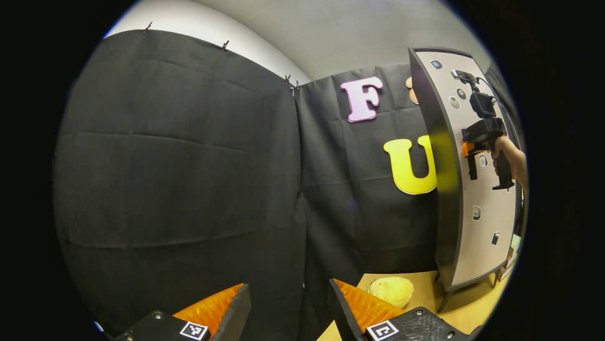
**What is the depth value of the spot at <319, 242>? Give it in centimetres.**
98.1

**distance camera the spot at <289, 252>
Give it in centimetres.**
100.4

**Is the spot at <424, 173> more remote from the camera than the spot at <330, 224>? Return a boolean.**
false

